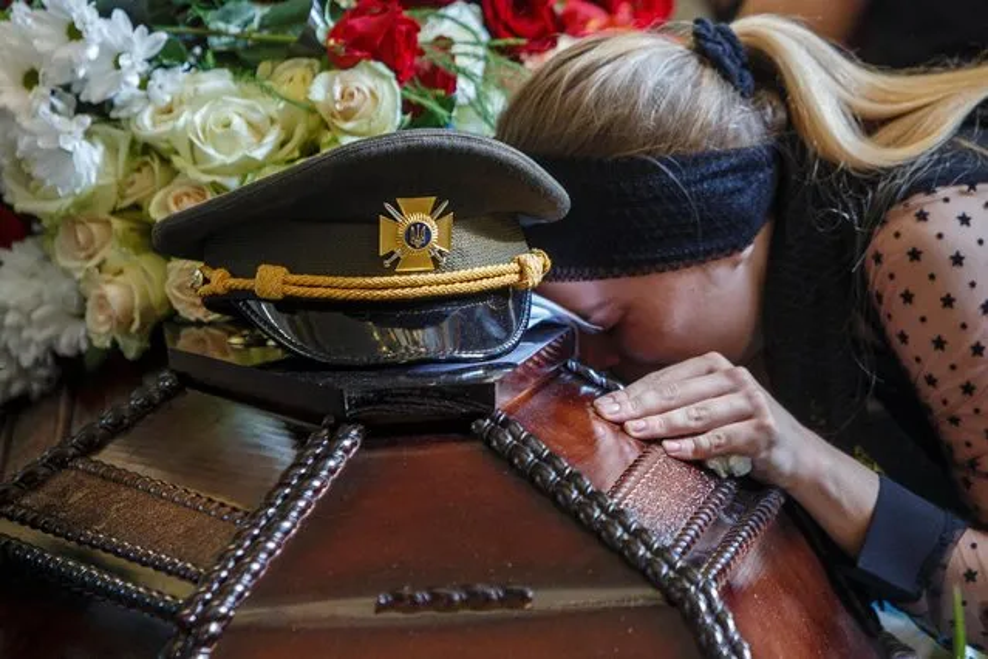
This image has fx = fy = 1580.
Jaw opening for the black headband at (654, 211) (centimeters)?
~8.3 centimeters
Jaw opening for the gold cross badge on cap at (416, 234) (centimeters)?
~4.7 centimeters
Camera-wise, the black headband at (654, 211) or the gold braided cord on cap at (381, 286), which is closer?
the gold braided cord on cap
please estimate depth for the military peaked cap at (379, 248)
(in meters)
~0.982 meters
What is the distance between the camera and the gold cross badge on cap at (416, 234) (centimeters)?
~97.9 centimeters
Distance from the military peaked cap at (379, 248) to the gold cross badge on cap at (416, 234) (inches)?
~1.0 inches
